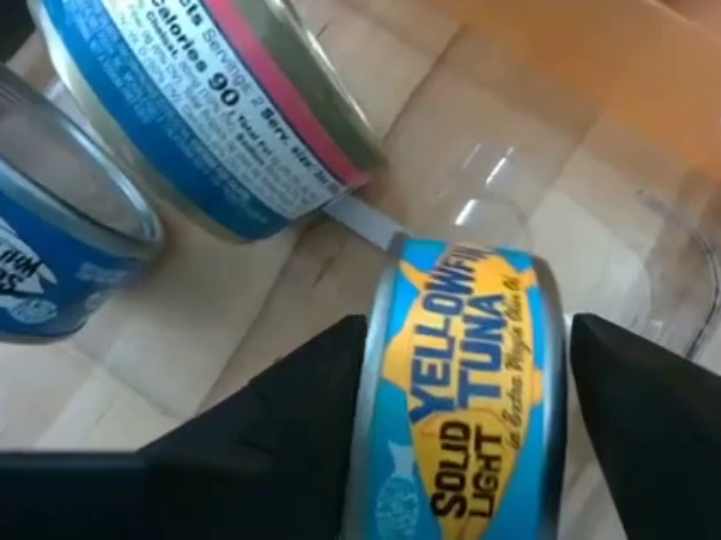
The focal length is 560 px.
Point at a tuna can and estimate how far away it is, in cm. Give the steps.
Location: (458, 446)
Edge pixels: (361, 386), (563, 407)
Apparent size = sqrt((563 - 361)^2 + (407 - 386)^2) = 203 px
Real size: about 3.3 cm
Distance = focal length * real size / apparent size = 560 * 3.3 / 203 = 9.1 cm
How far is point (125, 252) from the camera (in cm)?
13.5
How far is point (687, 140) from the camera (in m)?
0.179
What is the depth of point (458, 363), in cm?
9.0
